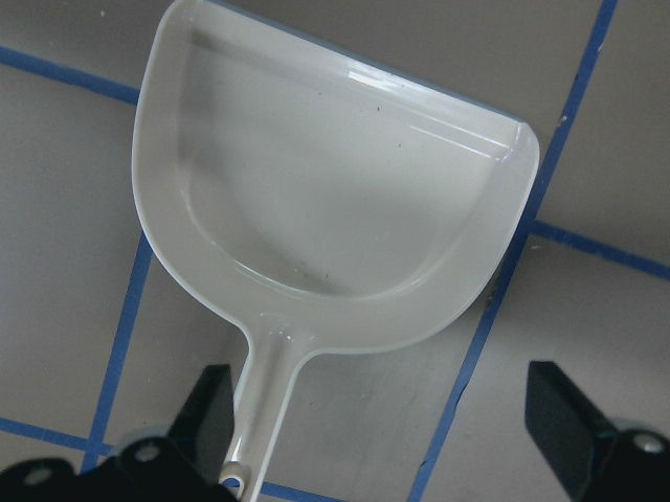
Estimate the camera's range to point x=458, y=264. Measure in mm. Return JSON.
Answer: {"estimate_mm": 309}
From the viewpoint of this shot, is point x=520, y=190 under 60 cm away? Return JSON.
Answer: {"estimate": true}
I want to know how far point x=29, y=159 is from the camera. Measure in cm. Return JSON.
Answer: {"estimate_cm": 30.0}
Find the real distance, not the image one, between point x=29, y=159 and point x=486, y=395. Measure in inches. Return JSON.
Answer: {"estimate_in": 13.6}
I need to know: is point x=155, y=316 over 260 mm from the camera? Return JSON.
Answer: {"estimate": true}
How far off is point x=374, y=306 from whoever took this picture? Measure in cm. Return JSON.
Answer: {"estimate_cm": 32.0}
